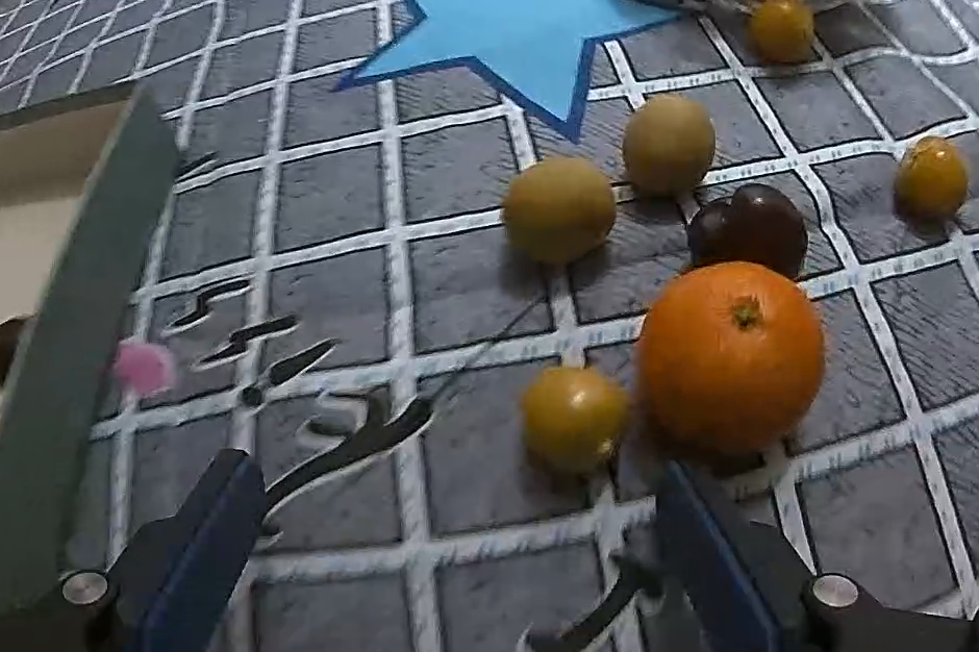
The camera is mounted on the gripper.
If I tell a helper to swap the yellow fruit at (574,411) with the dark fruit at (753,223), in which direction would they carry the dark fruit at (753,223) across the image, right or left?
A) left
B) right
A
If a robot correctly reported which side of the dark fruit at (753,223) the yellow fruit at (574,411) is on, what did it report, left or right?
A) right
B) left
B
